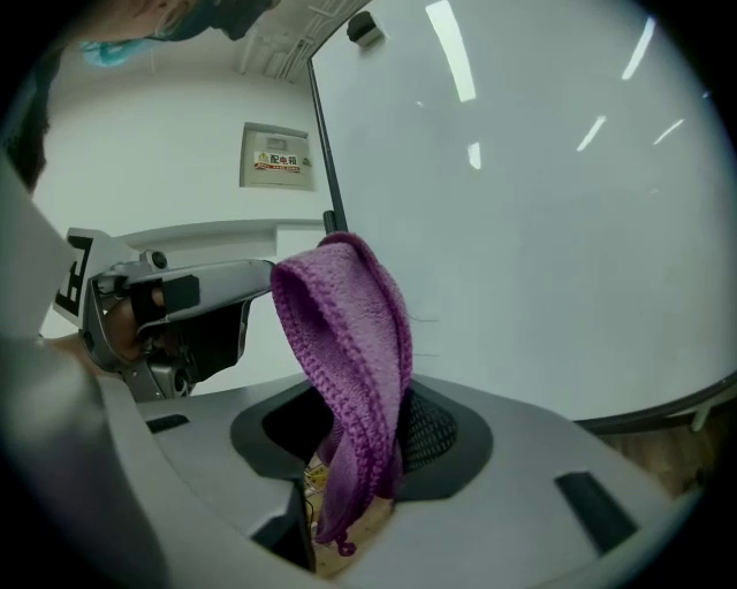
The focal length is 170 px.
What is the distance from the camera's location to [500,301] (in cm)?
13.5

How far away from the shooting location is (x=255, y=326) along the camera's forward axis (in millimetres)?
835

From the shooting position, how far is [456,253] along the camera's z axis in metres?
0.157

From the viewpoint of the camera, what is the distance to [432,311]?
18.3cm

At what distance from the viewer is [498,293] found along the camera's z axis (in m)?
0.136

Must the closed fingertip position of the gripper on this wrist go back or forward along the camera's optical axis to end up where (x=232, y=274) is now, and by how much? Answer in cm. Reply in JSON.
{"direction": "back", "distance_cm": 2.5}

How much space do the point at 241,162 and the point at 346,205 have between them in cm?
104.6

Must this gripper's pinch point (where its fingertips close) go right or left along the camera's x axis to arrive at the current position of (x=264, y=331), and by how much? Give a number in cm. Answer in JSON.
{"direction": "left", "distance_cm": 54.2}

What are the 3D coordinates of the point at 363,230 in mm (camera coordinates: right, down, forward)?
(-2, -80, 231)

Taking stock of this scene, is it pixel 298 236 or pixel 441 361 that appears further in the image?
pixel 298 236

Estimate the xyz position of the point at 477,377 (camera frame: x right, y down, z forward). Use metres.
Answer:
(0.120, 0.096, 0.154)

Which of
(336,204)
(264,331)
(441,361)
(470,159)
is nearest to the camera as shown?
(470,159)

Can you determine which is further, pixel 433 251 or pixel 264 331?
pixel 264 331

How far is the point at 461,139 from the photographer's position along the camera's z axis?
0.128m

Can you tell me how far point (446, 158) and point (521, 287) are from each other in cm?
14.4

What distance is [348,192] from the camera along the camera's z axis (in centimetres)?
23.8

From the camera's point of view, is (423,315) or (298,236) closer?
(423,315)

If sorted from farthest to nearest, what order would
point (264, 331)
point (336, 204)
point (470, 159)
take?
point (264, 331) → point (336, 204) → point (470, 159)

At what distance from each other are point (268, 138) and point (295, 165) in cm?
29.0

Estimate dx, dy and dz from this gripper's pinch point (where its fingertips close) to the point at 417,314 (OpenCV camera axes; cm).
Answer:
(6.8, -2.3, 8.9)

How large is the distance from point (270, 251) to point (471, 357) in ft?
3.506

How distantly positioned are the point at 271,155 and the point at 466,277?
131.4 centimetres

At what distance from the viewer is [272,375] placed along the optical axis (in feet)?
2.746

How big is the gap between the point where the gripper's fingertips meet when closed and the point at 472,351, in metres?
0.129

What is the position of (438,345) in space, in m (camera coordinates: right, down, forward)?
(0.083, 0.065, 0.182)

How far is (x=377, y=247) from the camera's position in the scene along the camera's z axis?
220 millimetres

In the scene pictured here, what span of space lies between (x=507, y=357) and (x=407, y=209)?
0.187 meters
